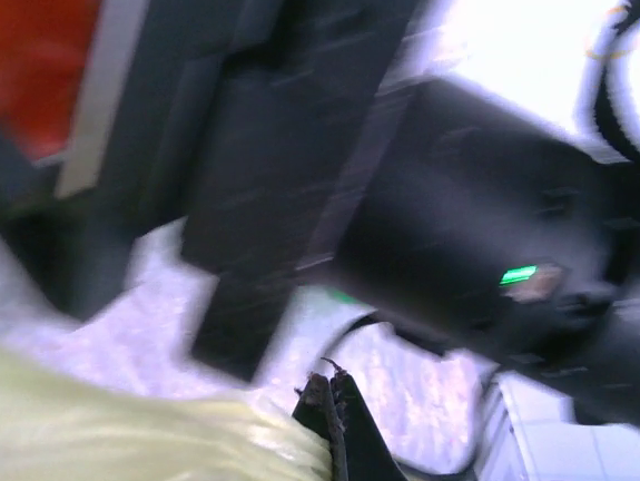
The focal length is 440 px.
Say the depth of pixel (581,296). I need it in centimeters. The camera is 8.1cm from pixel (581,296).
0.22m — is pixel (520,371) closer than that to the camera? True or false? true
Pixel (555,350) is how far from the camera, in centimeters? The camera is 8.7cm from pixel (555,350).
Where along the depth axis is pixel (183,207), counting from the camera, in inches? Pixel (183,207) sits about 2.5in away.
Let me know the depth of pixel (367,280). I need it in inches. Around 3.3in.
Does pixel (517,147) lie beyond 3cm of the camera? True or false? true
